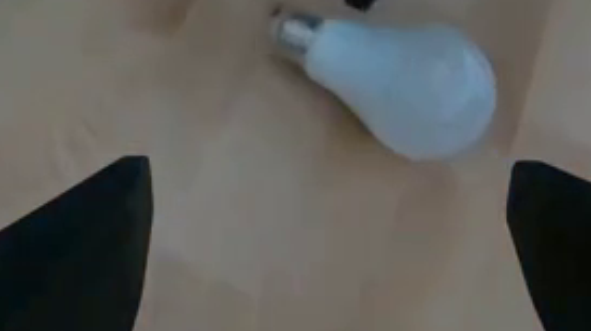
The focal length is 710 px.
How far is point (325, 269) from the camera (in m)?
0.301
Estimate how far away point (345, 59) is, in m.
0.318
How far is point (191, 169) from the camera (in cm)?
31.1
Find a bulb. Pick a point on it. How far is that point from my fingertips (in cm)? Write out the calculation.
Where the fingertips would meet: at (328, 186), depth: about 10.9 cm
Bulb: at (412, 76), depth: about 30.4 cm
Ahead = object depth - fingertip depth = 30.4 - 10.9 = 19.5 cm
Right of the fingertips: about 5.5 cm
Down from the fingertips: about -1.4 cm
Total distance = sqrt(ahead^2 + right^2 + down^2) = sqrt(19.5^2 + 5.5^2 + (-1.4)^2) = 20.3 cm
